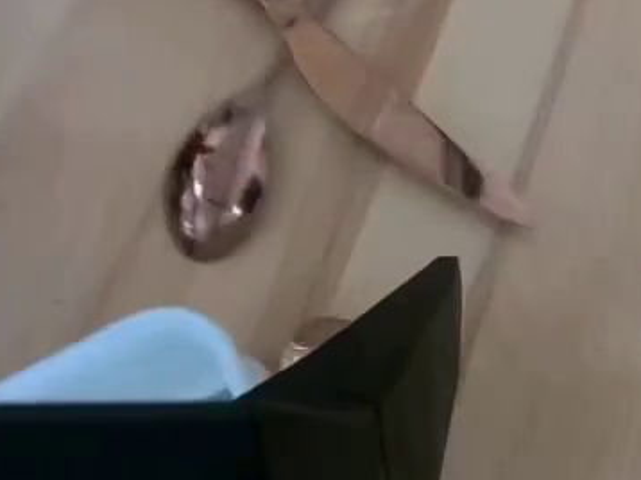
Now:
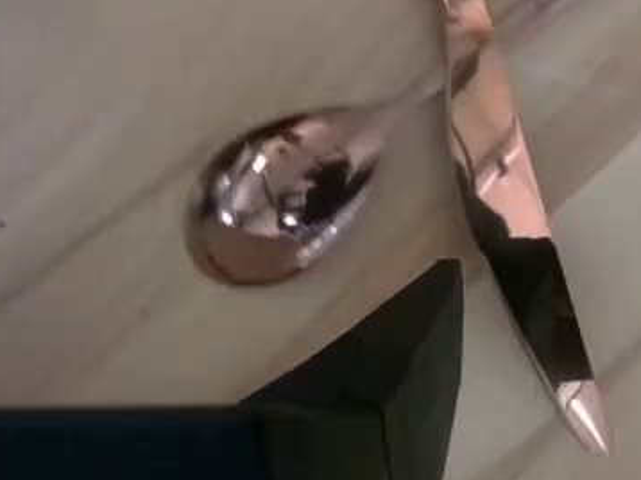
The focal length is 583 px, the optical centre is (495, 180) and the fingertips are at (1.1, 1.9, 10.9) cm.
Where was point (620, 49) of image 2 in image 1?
out of view
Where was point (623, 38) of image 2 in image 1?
out of view
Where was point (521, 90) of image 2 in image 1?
[348, 38]
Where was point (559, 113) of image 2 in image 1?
[383, 39]
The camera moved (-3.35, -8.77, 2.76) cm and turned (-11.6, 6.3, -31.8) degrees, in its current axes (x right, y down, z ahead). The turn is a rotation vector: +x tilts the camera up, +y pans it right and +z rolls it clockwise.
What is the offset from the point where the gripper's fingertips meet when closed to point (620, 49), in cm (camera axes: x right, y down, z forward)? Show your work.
In image 1: out of view, so can't triangulate
Estimated depth ≈ 15.8 cm
Right of the camera = (x − centre x) × depth / focal length = (620 − 495) × 15.8 / 583 = 3.4 cm
Down from the camera = (y − centre y) × depth / focal length = (49 − 180) × 15.8 / 583 = -3.6 cm
Offset = (right, down, depth) − fingertips = (3.4, -3.6, 15.8) − (1.1, 1.9, 10.9) = (2.3, -5.5, 4.9) cm
Between the fingers? no
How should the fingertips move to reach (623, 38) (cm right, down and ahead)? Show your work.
In image 1: out of view, so can't triangulate
Estimated depth ≈ 15.8 cm
Right of the camera = (x − centre x) × depth / focal length = (623 − 495) × 15.8 / 583 = 3.5 cm
Down from the camera = (y − centre y) × depth / focal length = (38 − 180) × 15.8 / 583 = -3.8 cm
Offset = (right, down, depth) − fingertips = (3.5, -3.8, 15.8) − (1.1, 1.9, 10.9) = (2.4, -5.7, 4.9) cm
Between the fingers? no
